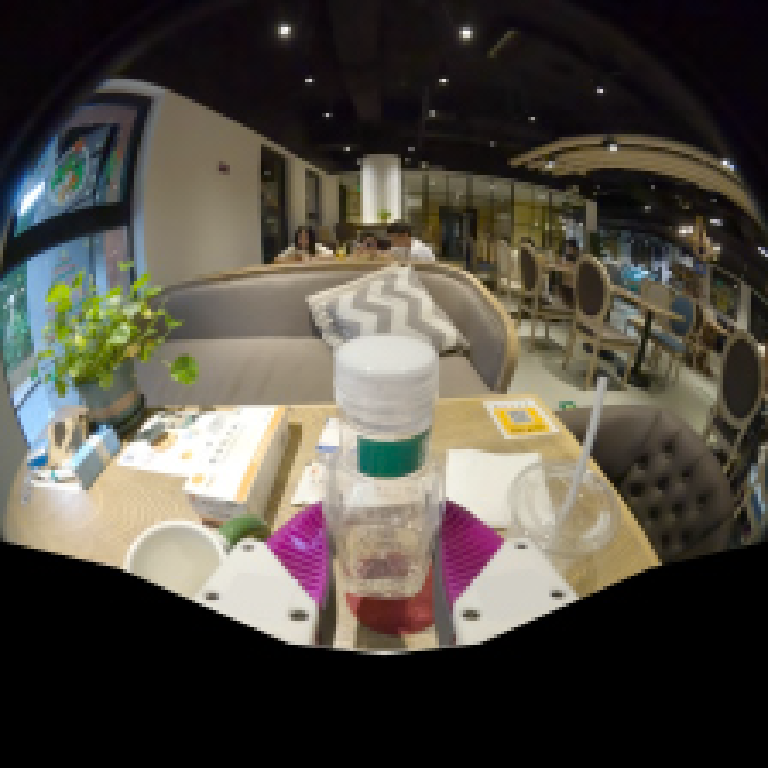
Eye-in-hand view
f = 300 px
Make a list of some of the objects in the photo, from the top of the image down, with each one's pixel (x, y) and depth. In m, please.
wooden dining chair: [505, 262]; 3.165 m
wooden dining chair: [533, 265]; 2.224 m
gray zigzag pillow: [392, 300]; 1.086 m
wooden dining chair: [594, 300]; 1.670 m
gray sofa: [255, 337]; 1.290 m
yellow QR code card: [512, 420]; 0.426 m
white cardboard box: [245, 447]; 0.293 m
white napkin: [478, 481]; 0.313 m
clear plastic cup: [536, 498]; 0.169 m
white bowl: [180, 557]; 0.150 m

